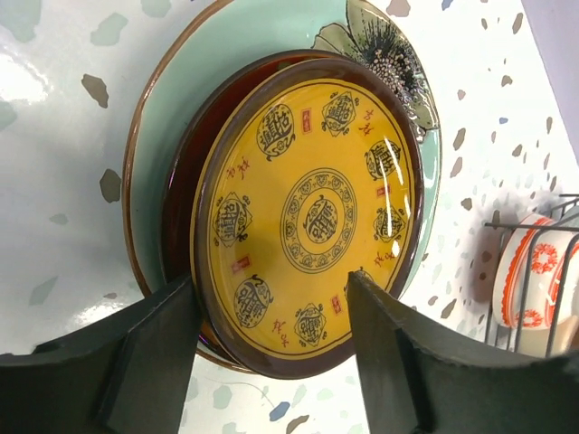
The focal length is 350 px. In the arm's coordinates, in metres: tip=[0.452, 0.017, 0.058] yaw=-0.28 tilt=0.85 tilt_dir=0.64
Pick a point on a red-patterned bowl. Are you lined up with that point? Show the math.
Red-patterned bowl: at (540, 282)
Where the gripper would land if lowered vertically: (261, 270)
Error right in the image ≈ 0.251 m
Error up in the image ≈ -0.054 m
Image right, in the arm's axes = (cos(yaw), sin(yaw)) = (cos(-0.28), sin(-0.28)) = (0.961, -0.276)
Image up, in the arm's axes = (-sin(yaw), cos(yaw)) = (0.276, 0.961)
Move = error right × image right + error up × image up = 0.251 × (0.961, -0.276) + (-0.054) × (0.276, 0.961) = (0.226, -0.121) m
New position = tip + move = (0.452, 0.017) + (0.226, -0.121) = (0.678, -0.104) m
Distance to move = √(0.226² + (-0.121)²) = 0.256 m
Lined up (within 0.02 m)? 0.256 ≥ 0.02, so no
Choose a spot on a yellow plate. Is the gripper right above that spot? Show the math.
Yellow plate: at (313, 217)
Where the gripper would land if lowered vertically: (261, 270)
Error right in the image ≈ 0.032 m
Error up in the image ≈ 0.020 m
Image right, in the arm's axes = (cos(yaw), sin(yaw)) = (cos(-0.28), sin(-0.28)) = (0.961, -0.276)
Image up, in the arm's axes = (-sin(yaw), cos(yaw)) = (0.276, 0.961)
Move = error right × image right + error up × image up = 0.032 × (0.961, -0.276) + 0.020 × (0.276, 0.961) = (0.036, 0.010) m
New position = tip + move = (0.452, 0.017) + (0.036, 0.010) = (0.488, 0.027) m
Distance to move = √(0.036² + 0.010²) = 0.037 m
Lined up (within 0.02 m)? 0.037 ≥ 0.02, so no
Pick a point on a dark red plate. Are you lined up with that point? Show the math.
Dark red plate: at (185, 181)
Where the gripper would land if lowered vertically: (261, 270)
Error right in the image ≈ -0.033 m
Error up in the image ≈ 0.042 m
Image right, in the arm's axes = (cos(yaw), sin(yaw)) = (cos(-0.28), sin(-0.28)) = (0.961, -0.276)
Image up, in the arm's axes = (-sin(yaw), cos(yaw)) = (0.276, 0.961)
Move = error right × image right + error up × image up = -0.033 × (0.961, -0.276) + 0.042 × (0.276, 0.961) = (-0.020, 0.049) m
New position = tip + move = (0.452, 0.017) + (-0.020, 0.049) = (0.432, 0.066) m
Distance to move = √((-0.020)² + 0.049²) = 0.053 m
Lined up (within 0.02 m)? 0.053 ≥ 0.02, so no
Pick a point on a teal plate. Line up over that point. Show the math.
Teal plate: at (200, 63)
Where the gripper would land if lowered vertically: (261, 270)
Error right in the image ≈ -0.020 m
Error up in the image ≈ 0.086 m
Image right, in the arm's axes = (cos(yaw), sin(yaw)) = (cos(-0.28), sin(-0.28)) = (0.961, -0.276)
Image up, in the arm's axes = (-sin(yaw), cos(yaw)) = (0.276, 0.961)
Move = error right × image right + error up × image up = -0.020 × (0.961, -0.276) + 0.086 × (0.276, 0.961) = (0.005, 0.088) m
New position = tip + move = (0.452, 0.017) + (0.005, 0.088) = (0.457, 0.105) m
Distance to move = √(0.005² + 0.088²) = 0.088 m
Lined up before moving (within 0.02 m)? 0.088 ≥ 0.02, so no
